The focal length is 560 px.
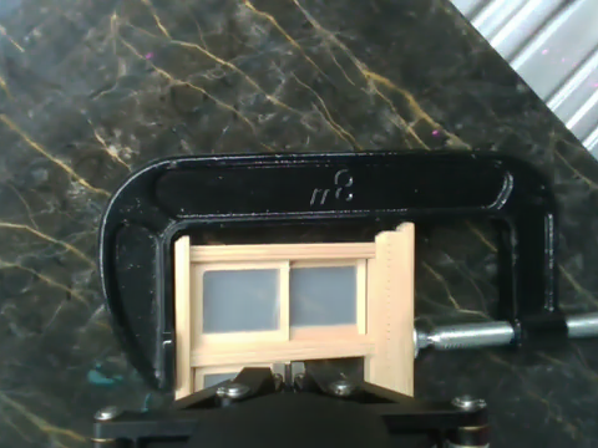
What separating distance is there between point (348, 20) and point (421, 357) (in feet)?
0.746

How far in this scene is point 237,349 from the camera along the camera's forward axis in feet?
1.132

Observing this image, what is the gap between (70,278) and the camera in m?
0.336

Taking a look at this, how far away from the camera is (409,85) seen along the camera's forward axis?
367mm

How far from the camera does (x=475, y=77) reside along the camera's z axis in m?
0.375

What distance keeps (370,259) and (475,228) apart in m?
0.079

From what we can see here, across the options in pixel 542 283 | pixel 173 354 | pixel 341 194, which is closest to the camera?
pixel 173 354

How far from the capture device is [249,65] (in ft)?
1.138

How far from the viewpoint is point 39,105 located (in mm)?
327

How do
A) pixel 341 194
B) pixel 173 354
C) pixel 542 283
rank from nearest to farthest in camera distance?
pixel 173 354 < pixel 341 194 < pixel 542 283

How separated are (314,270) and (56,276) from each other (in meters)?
0.155

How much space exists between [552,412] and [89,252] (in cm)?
33.5

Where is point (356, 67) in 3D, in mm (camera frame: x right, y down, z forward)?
(37, -100, 359)

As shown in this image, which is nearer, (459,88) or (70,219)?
(70,219)

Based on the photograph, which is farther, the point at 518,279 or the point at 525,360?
the point at 525,360

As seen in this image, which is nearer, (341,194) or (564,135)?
(341,194)

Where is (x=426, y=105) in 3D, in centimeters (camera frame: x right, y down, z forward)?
(8.4, -7.8, 37.0)

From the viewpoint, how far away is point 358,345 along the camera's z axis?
362 millimetres

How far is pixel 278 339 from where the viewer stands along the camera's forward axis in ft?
1.155

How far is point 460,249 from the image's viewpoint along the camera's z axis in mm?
382

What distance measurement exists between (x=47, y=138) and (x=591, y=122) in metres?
0.358

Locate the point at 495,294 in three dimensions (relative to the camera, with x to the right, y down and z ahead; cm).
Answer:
(13.5, 4.8, 38.9)

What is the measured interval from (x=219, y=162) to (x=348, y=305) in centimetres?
12.4
